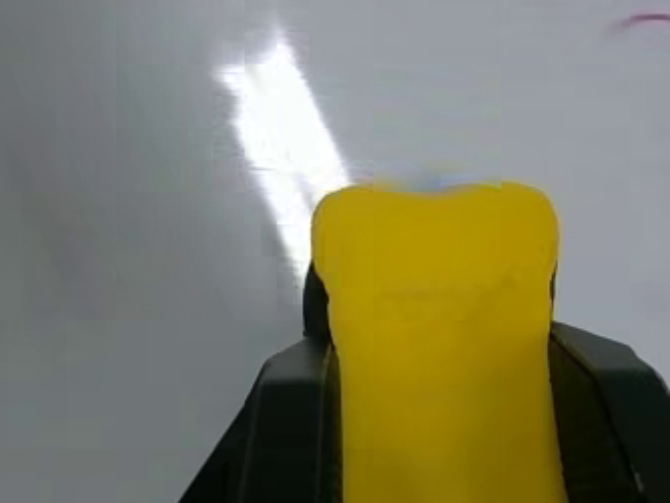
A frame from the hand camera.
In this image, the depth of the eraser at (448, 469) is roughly 8.2 cm.
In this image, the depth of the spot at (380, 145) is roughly 13.4 cm.
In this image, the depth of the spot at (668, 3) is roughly 14.9 cm.
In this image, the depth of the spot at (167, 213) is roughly 12.7 cm.
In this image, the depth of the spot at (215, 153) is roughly 13.2 cm.
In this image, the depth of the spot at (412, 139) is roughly 13.5 cm.
